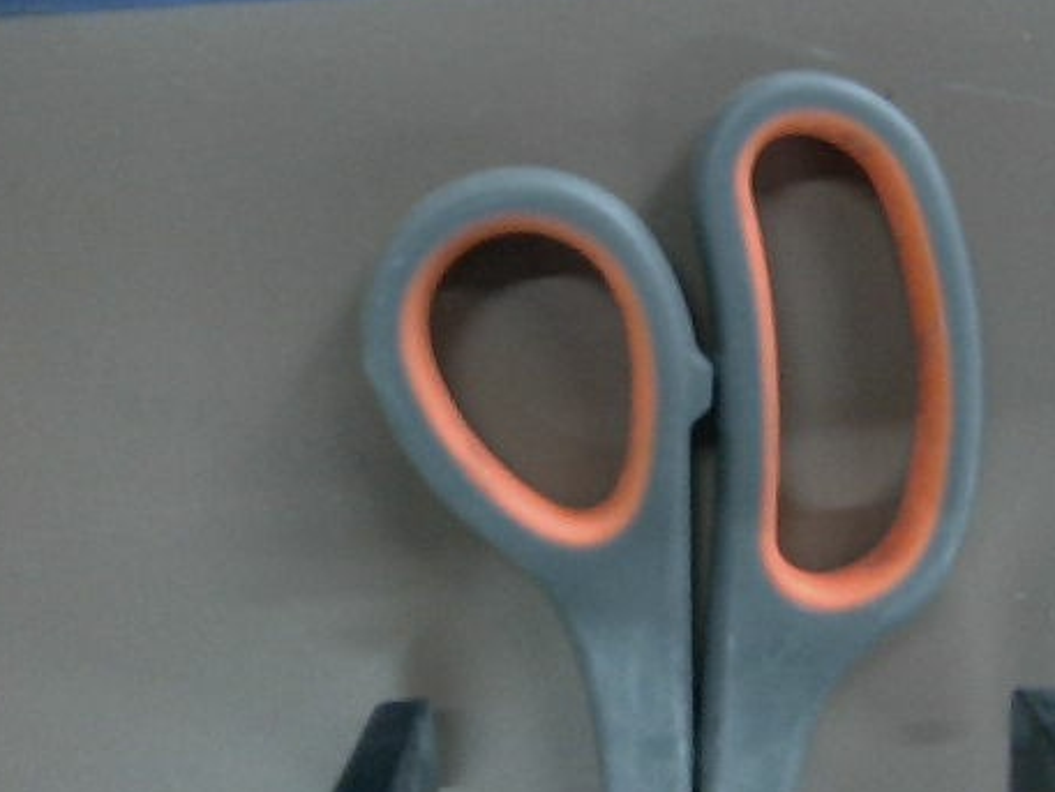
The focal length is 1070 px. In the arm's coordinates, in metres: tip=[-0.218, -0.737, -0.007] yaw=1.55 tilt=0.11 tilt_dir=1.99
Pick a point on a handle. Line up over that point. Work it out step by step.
Handle: at (788, 626)
Going straight down, the gripper lands at: (717, 733)
Offset right in the picture: about 0.008 m
Offset up in the picture: about 0.021 m
Picture right, in the arm's axes = (cos(yaw), sin(yaw)) = (cos(1.55), sin(1.55)) = (0.021, 1.000)
Picture up, in the arm's axes = (-sin(yaw), cos(yaw)) = (-1.000, 0.021)
Move = offset right * picture right + offset up * picture up = 0.008 * (0.021, 1.000) + 0.021 * (-1.000, 0.021) = (-0.021, 0.008) m
New position = tip + move = (-0.218, -0.737) + (-0.021, 0.008) = (-0.239, -0.729) m
Distance to move = sqrt((-0.021)^2 + 0.008^2) = 0.022 m
Lined up before moving (within 0.02 m)? 0.022 >= 0.02, so no
